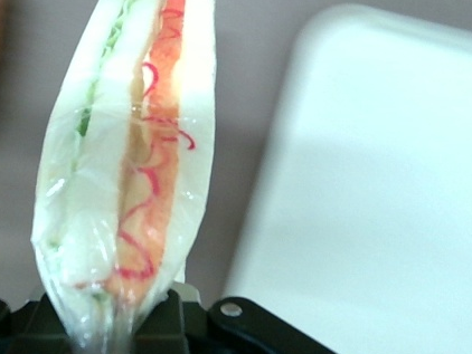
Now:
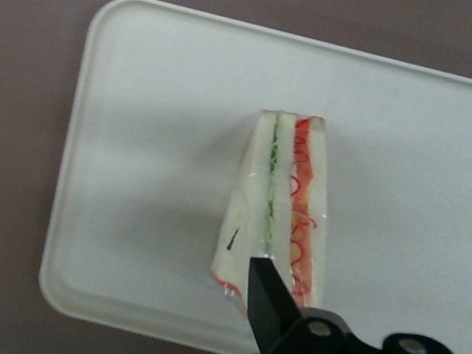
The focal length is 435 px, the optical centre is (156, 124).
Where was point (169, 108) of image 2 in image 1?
[388, 148]
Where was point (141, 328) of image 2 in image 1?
out of view
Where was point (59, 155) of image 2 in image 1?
[248, 204]
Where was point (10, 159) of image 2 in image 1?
hidden
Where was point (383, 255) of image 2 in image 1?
out of view
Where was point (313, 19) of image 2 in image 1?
out of view
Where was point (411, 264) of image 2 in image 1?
out of view
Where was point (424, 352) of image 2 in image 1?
on the gripper
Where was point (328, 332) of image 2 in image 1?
on the gripper
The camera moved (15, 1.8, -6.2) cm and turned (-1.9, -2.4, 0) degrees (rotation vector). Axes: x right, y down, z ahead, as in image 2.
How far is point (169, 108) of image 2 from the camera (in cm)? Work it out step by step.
In image 1: (388, 148)
Lens distortion: small
Without the rotation = (388, 148) rotated by (1.9, 2.4, 0) degrees = (412, 134)
Parallax in x = 412 - 169 = 243 px
Pixels from centre = 412 - 156 = 256 px
Depth = (focal length * move right - pixels from centre * move ahead) / parallax = (435 * 15 - 256 * (-6.2)) / 243 = (6525 - (-1587.2)) / 243 = 8112.2 / 243 = 33.4 cm
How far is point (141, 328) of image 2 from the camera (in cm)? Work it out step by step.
In image 1: out of view, so can't triangulate
Depth by eye: about 37.1 cm
